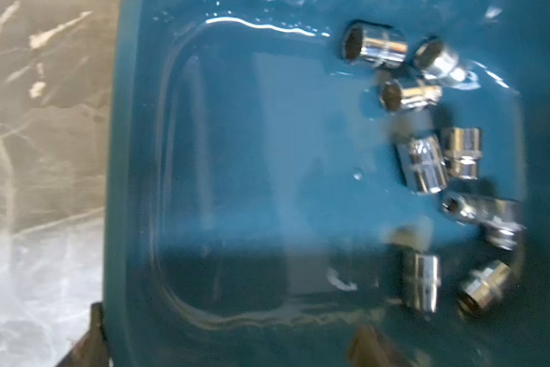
<question>Which way would a fan aimed from the short socket at x=375, y=43 at the shiny socket at x=460, y=140 push the air, right or left as seen by the camera?</question>
<answer>right</answer>
<question>A bar sliding in from the right side of the image would reach which one last, the shiny socket at x=460, y=140 or the short socket at x=375, y=43?</question>
<answer>the short socket</answer>
<question>Rotating the image by a full turn, which half holds the chrome socket at x=407, y=94, left or right?</question>
<answer>right</answer>
<question>Sweeping your gaze up the frame from its lower edge, which would you notice first, the short socket at x=375, y=43 or the shiny socket at x=460, y=140?</question>
<answer>the shiny socket</answer>
